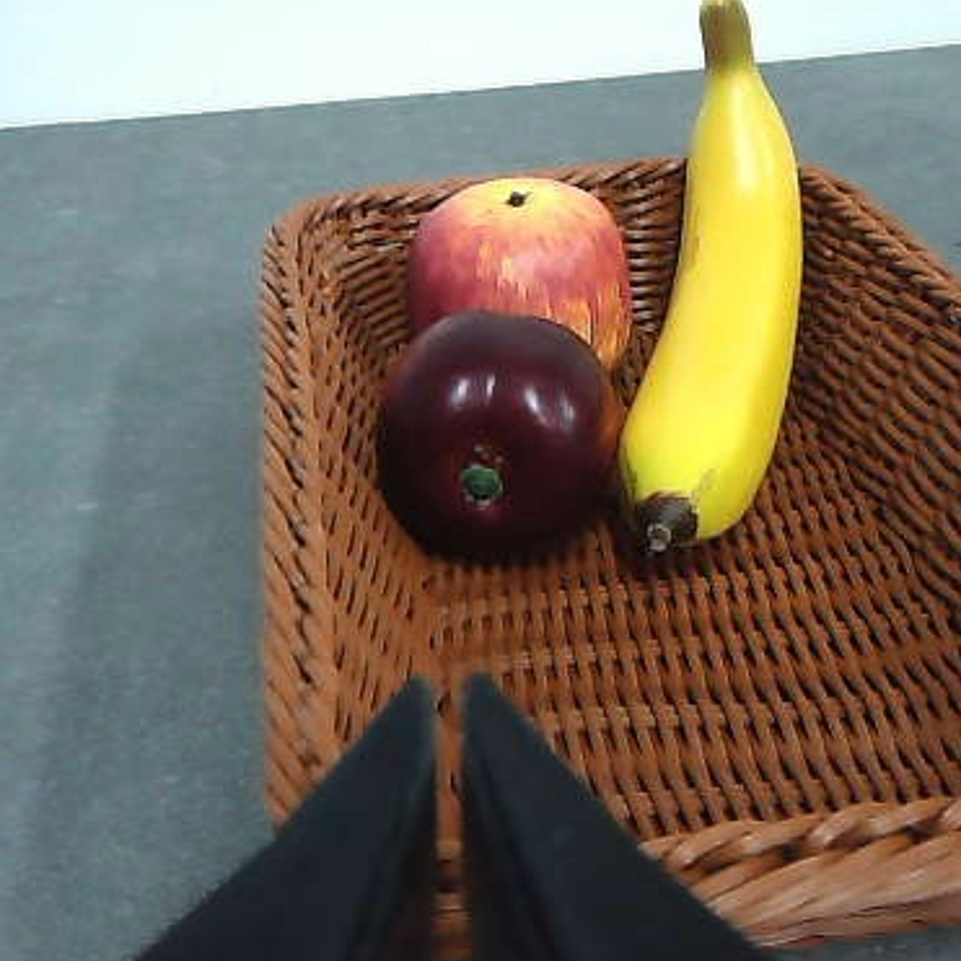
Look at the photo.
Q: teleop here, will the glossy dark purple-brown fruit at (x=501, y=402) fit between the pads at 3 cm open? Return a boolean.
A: false
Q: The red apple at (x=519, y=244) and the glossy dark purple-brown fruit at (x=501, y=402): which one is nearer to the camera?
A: glossy dark purple-brown fruit
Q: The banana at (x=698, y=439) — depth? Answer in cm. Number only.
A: 29.2
